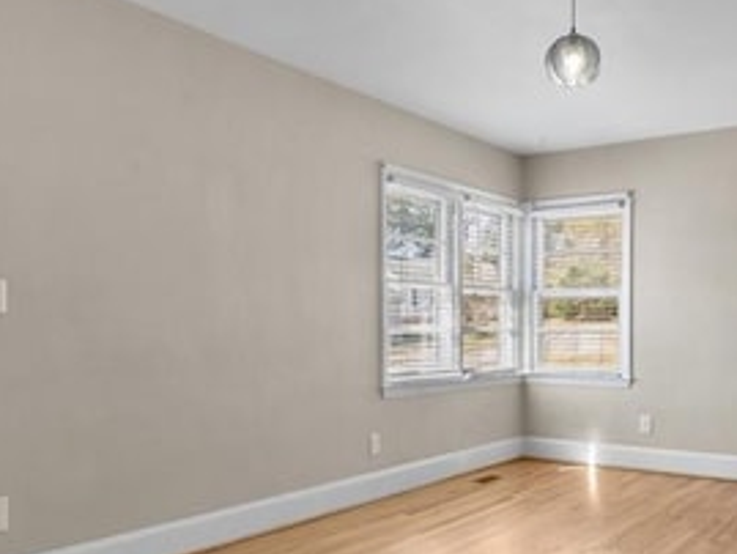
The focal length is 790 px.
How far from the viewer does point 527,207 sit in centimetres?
639

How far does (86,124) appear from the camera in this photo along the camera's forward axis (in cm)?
353

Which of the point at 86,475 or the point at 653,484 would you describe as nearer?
the point at 86,475

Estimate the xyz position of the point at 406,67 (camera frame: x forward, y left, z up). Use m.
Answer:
(4.40, -0.24, 1.13)

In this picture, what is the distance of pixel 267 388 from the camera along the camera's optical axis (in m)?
4.22

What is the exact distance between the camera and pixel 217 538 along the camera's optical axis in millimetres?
3879

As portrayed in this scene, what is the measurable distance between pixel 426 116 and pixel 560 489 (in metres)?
2.65

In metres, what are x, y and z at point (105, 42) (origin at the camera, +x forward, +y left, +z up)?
(3.62, 1.09, 0.99)

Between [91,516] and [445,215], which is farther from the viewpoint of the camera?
[445,215]

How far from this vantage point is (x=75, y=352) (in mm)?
3433

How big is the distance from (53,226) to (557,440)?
163 inches

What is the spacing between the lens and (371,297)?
4.91m

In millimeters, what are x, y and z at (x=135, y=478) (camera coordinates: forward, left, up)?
(3598, 1011, -906)

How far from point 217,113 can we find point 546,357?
3.42m

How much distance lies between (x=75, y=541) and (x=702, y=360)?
4155mm

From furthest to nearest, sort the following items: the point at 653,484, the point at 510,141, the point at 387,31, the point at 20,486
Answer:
the point at 510,141, the point at 653,484, the point at 387,31, the point at 20,486

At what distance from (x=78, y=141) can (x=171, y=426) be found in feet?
4.31

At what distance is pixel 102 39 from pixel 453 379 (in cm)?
311

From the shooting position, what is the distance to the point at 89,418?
3.45 m

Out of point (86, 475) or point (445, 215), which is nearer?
point (86, 475)

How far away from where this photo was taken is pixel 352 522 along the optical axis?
4285mm

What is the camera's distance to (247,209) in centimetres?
420

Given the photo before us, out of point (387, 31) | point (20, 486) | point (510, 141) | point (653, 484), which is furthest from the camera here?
point (510, 141)
